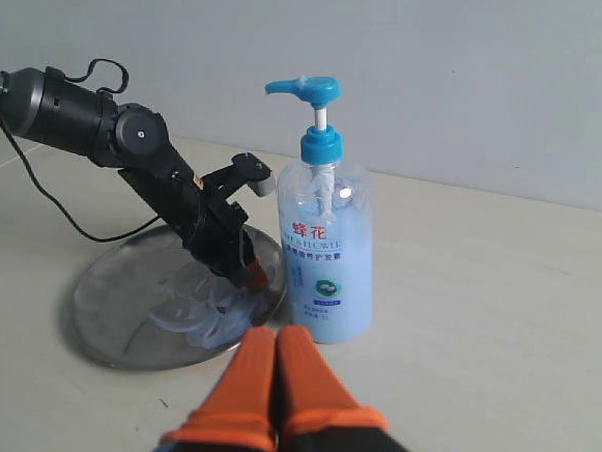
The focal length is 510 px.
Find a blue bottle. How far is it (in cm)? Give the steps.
Position in the image: (327, 264)
Endpoints: (279, 214), (368, 205)
Size in pixels = √((368 - 279)² + (214 - 205)²) = 89 px
Physical size ≈ 8.1 cm
Depth = focal length × physical size / size in pixels = 510 × 8.1 / 89 = 46.4 cm
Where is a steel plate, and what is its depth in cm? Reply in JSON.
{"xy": [105, 308], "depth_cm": 60.7}
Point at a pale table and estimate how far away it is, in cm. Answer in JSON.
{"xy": [478, 338], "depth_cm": 51.0}
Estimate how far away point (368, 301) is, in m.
0.517
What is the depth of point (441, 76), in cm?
66.3
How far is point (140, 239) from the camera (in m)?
0.697
